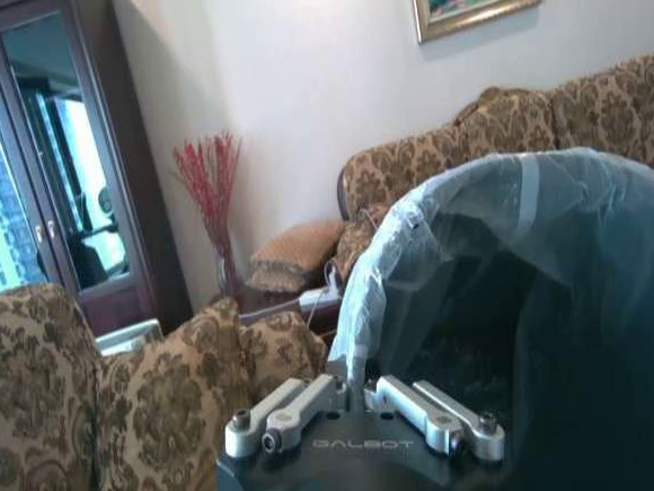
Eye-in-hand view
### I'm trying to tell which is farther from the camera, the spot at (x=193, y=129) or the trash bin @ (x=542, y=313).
spot at (x=193, y=129)

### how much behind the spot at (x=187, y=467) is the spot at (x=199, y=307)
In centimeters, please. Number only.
164

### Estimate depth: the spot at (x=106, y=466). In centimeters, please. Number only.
96

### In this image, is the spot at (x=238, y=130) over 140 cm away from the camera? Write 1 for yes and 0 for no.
1

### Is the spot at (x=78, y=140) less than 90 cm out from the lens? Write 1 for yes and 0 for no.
0

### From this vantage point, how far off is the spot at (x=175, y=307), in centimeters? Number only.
233

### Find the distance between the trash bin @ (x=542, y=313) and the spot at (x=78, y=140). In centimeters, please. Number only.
238

